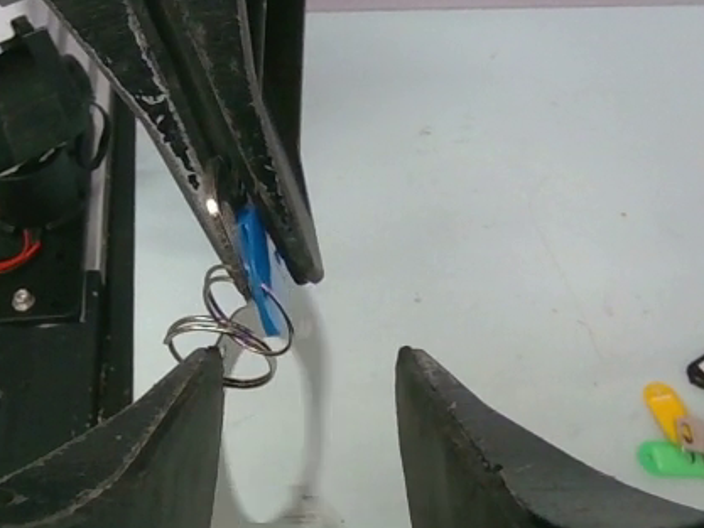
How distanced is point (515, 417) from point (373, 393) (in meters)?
0.091

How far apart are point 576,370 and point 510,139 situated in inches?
8.67

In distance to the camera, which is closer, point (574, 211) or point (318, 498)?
point (318, 498)

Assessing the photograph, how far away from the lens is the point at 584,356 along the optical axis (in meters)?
0.499

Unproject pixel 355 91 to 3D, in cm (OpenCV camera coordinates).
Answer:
(0.2, -15.0, 64.1)

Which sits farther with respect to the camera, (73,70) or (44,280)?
(44,280)

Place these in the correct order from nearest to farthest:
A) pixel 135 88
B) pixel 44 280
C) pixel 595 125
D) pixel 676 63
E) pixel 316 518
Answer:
pixel 135 88 < pixel 316 518 < pixel 44 280 < pixel 595 125 < pixel 676 63

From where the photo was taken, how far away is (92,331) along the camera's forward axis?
18.26 inches

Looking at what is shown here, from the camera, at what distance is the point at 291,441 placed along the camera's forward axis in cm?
44.0

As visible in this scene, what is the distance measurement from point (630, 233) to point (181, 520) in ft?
1.752

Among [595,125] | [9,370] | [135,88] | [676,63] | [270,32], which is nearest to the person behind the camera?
[135,88]

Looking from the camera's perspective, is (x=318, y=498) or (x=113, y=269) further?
(x=113, y=269)

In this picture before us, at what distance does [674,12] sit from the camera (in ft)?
2.499

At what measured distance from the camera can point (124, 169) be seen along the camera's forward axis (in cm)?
55.9

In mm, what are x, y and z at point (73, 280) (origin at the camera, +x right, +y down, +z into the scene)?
(-188, 11, 479)

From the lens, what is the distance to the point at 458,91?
65.3 cm

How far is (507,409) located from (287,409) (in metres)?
0.140

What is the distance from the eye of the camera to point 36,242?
491 mm

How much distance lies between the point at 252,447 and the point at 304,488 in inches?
1.59

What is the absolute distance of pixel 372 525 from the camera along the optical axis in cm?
41.4

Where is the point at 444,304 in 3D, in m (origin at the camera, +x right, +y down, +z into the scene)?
(0.064, 0.029, 0.513)

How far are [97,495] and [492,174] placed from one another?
549mm

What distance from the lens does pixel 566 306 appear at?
522 mm
